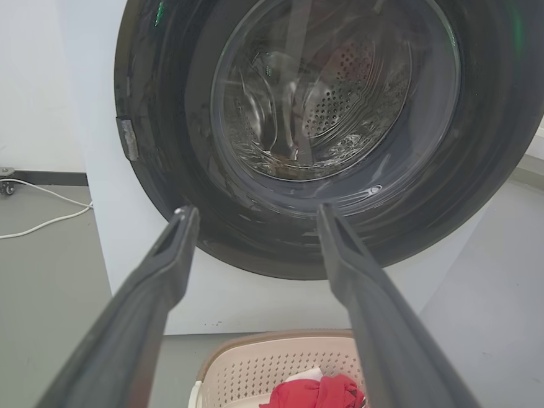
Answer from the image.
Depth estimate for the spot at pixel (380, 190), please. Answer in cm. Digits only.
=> 45
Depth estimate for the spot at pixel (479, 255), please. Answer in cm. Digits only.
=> 98
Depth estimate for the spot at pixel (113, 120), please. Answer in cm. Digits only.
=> 34
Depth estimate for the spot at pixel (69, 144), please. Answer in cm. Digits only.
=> 98
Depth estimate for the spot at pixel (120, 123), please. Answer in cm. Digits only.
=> 32
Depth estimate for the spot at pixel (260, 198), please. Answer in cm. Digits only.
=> 43
